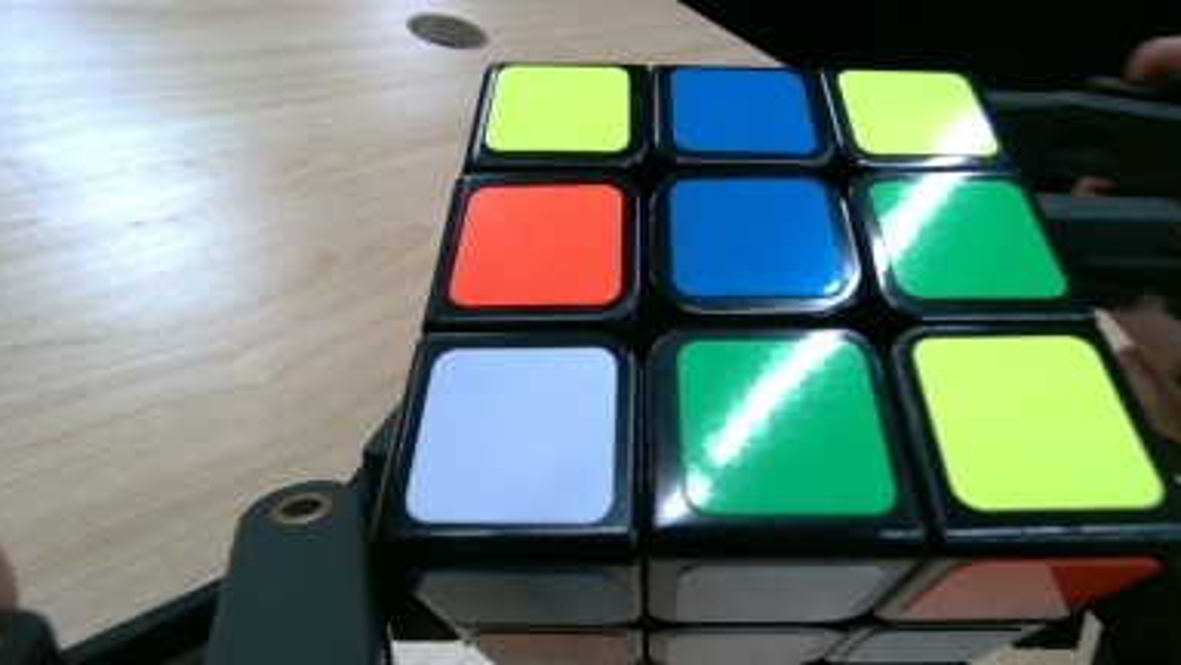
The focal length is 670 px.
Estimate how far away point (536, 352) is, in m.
0.069
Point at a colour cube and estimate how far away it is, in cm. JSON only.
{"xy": [773, 469], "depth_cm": 6.1}
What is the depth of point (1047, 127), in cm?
18.0
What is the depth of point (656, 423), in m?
0.064
